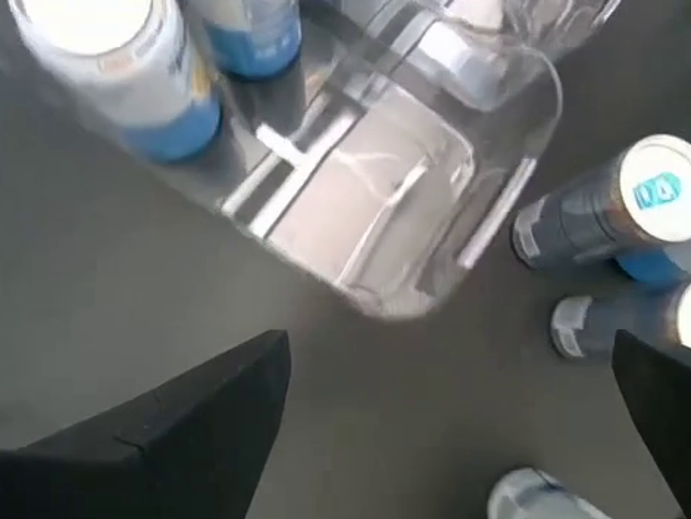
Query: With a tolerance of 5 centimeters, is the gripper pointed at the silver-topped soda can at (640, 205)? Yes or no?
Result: No
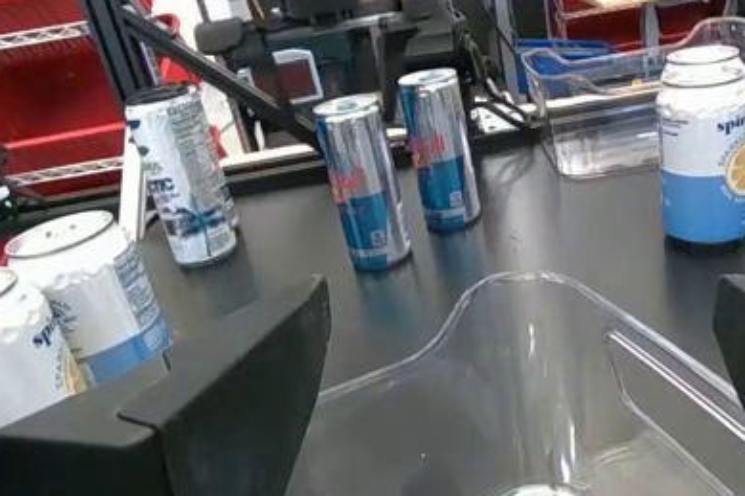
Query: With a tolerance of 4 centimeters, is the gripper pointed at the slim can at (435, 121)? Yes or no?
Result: No
